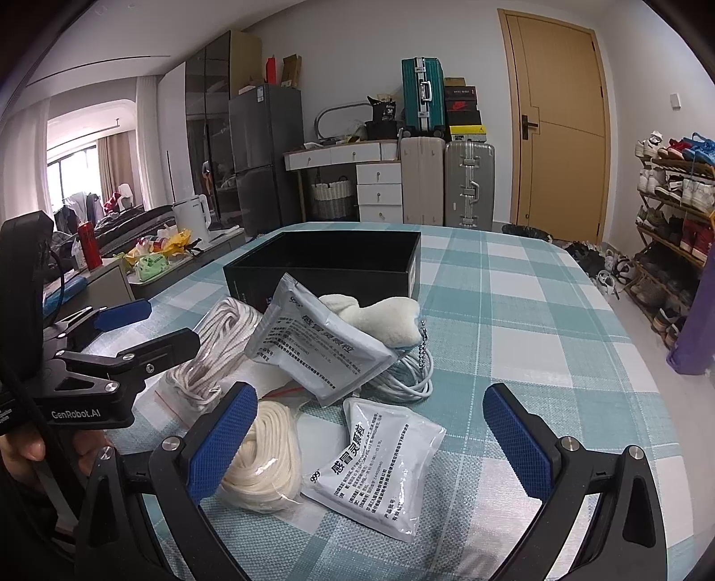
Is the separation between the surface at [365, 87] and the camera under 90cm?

No

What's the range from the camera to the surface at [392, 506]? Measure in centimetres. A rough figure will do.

Somewhere near 11cm.

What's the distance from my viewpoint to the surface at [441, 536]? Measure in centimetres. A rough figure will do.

10cm from the camera.

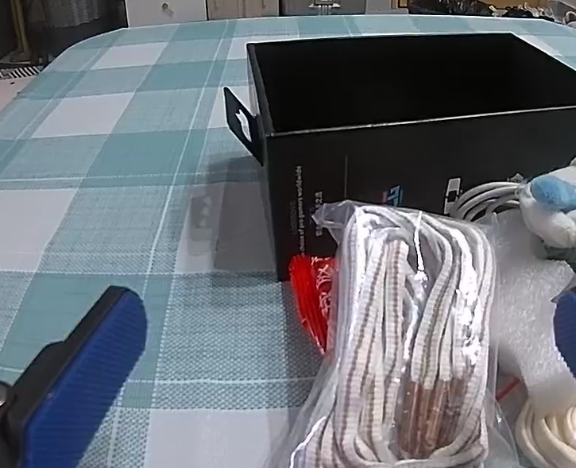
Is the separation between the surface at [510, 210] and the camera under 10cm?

No

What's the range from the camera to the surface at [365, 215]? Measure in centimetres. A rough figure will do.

Somewhere near 16cm.

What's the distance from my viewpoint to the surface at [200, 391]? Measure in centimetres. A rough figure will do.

18cm from the camera.

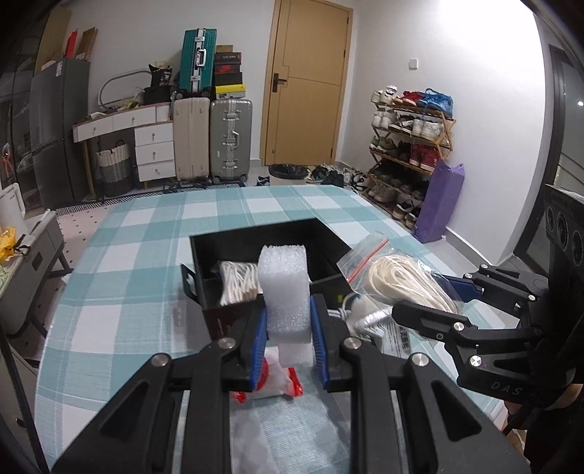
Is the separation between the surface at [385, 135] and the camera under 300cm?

Yes

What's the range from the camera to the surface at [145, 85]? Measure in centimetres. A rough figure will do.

Somewhere near 128cm.

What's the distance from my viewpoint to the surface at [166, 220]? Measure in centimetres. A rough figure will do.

41cm from the camera.

